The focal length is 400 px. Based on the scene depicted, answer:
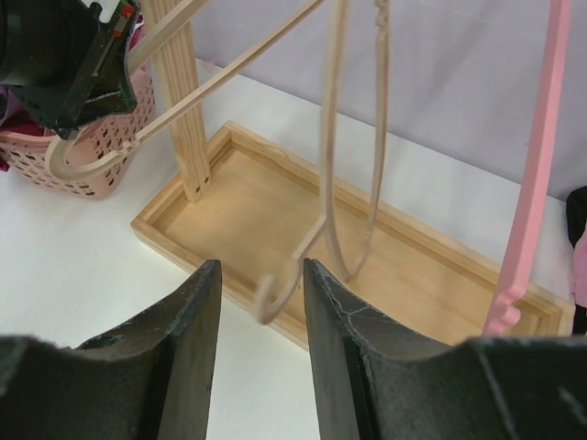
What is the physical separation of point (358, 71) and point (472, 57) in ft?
0.567

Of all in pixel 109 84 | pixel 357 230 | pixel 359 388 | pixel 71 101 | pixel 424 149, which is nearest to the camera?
pixel 359 388

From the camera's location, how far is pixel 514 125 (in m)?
0.630

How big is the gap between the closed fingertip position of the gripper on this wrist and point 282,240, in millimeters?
451

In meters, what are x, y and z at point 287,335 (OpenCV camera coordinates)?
(-0.009, 0.153, 0.522)

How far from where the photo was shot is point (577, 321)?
1.843 ft

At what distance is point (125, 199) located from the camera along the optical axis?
24.02 inches

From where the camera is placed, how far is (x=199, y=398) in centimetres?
9.4

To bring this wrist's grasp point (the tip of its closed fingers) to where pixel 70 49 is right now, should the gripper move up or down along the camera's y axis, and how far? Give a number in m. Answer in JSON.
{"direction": "up", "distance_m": 0.115}

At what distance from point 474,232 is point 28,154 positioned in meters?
0.644

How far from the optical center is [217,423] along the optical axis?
0.478m

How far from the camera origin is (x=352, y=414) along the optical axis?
65mm

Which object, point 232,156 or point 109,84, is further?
point 232,156

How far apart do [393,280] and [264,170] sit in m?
0.266

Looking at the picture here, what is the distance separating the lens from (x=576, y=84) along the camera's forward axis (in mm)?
550

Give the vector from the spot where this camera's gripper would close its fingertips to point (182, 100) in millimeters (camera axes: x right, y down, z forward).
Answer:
(-108, -146, 269)

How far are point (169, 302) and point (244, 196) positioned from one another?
538 millimetres

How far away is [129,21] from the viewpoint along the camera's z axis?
22.4cm

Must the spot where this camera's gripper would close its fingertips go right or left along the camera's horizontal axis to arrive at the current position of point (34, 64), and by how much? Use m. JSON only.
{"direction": "left", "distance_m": 0.127}

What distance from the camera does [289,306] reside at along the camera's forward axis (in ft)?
1.817

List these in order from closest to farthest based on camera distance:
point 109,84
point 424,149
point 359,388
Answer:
point 359,388 < point 109,84 < point 424,149

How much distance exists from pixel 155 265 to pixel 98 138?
19.1 centimetres

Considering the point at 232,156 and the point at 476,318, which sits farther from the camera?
the point at 232,156

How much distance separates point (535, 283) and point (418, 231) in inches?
7.80

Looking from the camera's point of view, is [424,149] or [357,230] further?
[424,149]

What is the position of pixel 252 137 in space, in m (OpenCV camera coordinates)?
(-0.067, -0.134, 0.643)

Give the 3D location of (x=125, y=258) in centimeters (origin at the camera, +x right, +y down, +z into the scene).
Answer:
(-24.7, 5.6, 56.4)
